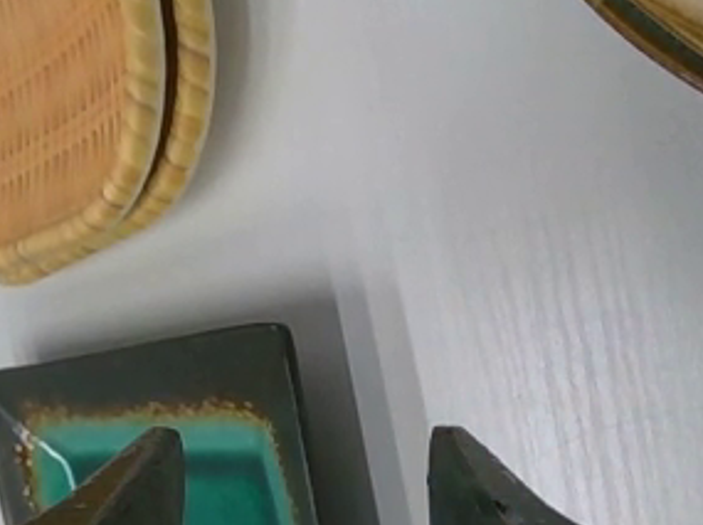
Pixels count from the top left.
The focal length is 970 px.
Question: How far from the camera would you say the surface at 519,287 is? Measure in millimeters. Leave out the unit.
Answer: 236

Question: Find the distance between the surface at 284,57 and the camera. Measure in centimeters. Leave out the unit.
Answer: 28

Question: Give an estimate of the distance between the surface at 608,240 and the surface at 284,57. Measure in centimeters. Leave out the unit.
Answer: 11

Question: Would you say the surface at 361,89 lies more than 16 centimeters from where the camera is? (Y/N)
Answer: Y.

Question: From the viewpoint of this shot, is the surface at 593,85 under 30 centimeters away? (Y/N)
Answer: Y.

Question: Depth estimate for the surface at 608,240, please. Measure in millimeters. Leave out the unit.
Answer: 218

